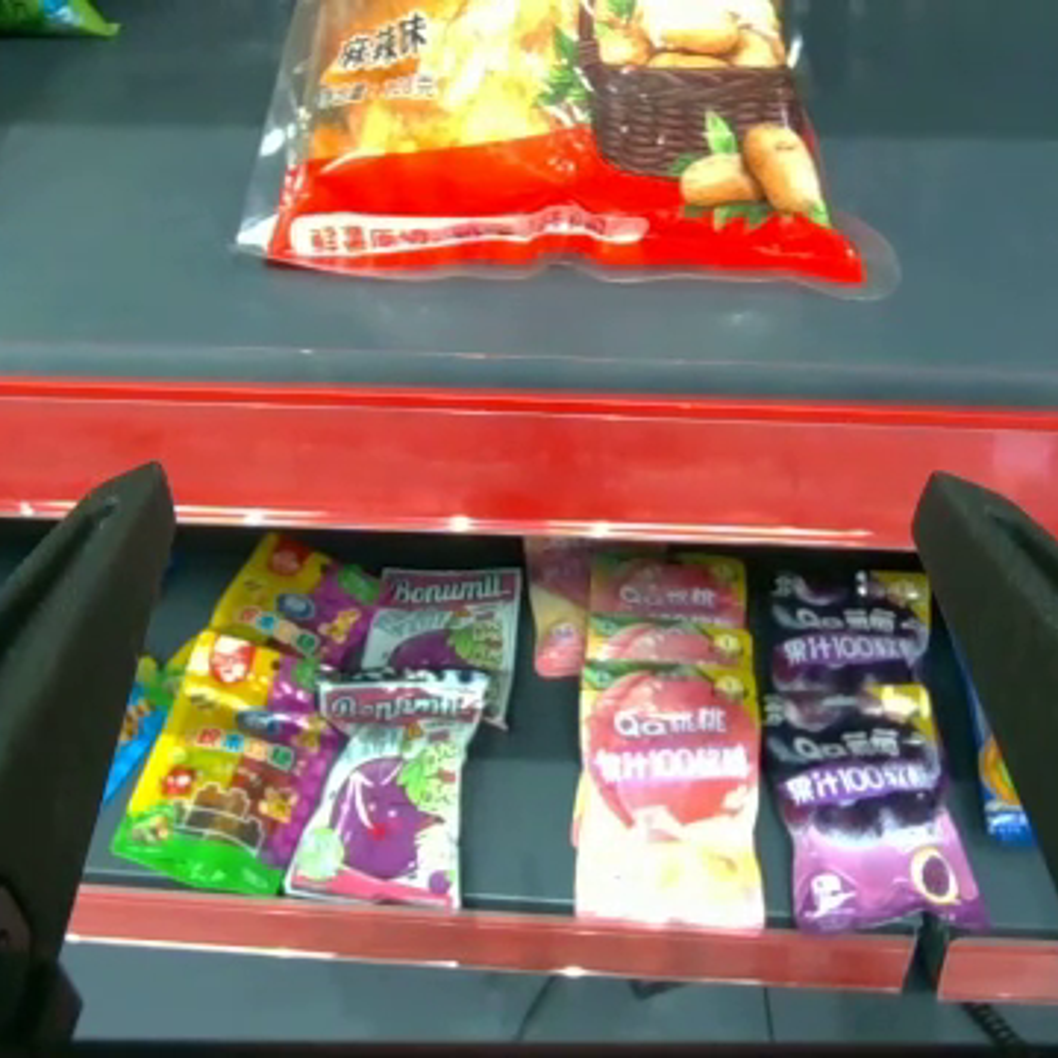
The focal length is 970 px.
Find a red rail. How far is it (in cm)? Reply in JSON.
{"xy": [480, 442], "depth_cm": 26.4}
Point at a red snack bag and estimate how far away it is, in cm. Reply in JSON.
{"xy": [551, 133], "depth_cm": 27.3}
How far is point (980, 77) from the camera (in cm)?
38.1
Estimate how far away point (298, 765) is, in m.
0.63
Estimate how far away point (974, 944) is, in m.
0.57
